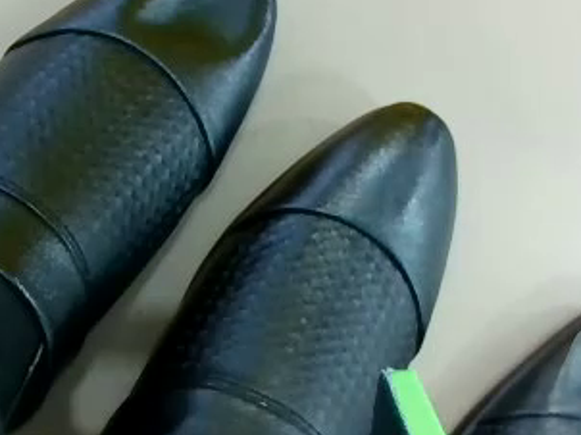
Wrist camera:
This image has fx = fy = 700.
Straight-line distance, the strapped shoe seen at (303, 316) to point (127, 378)?
1: 78 millimetres 2: 117 millimetres
Answer: 1
How far from the camera would you say point (497, 220) is?
1: 304 millimetres 2: 203 millimetres
Answer: 1
What is the distance between the camera and the strapped shoe seen at (303, 316)?
1: 51 millimetres 2: 211 millimetres 3: 103 millimetres 4: 25 millimetres
Answer: 2
Depth estimate for point (341, 355), please.
1: 119 millimetres 2: 370 millimetres 3: 68 millimetres 4: 210 millimetres
Answer: 4
